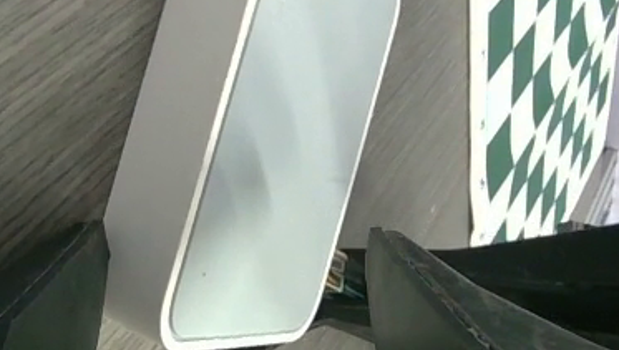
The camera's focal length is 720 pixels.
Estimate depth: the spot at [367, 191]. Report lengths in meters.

0.267 m.

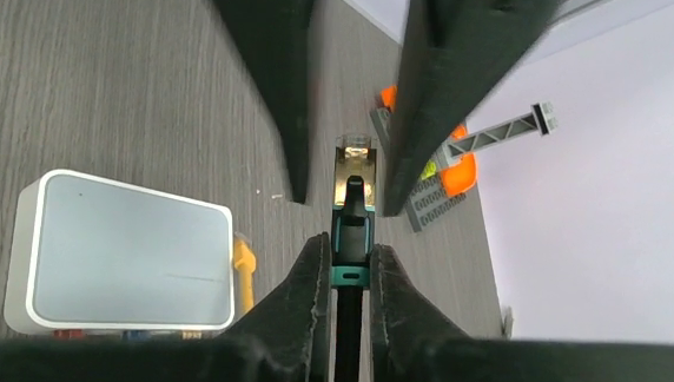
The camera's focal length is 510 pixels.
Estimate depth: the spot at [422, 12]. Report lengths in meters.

0.121 m.

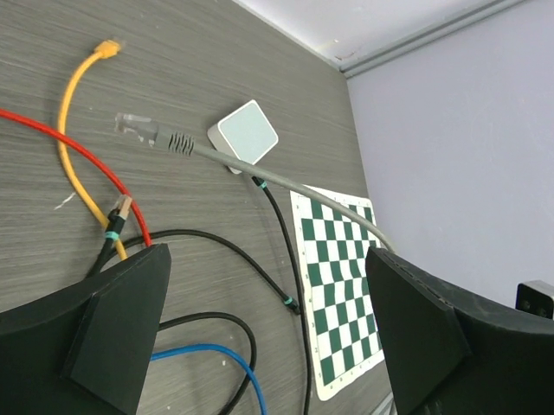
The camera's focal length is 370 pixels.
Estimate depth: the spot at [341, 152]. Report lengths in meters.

0.799 m.

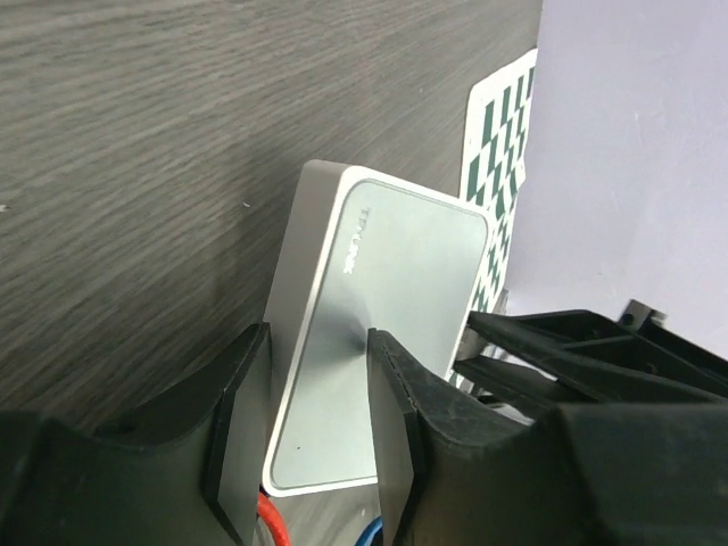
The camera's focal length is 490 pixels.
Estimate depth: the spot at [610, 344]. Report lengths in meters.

0.231 m.

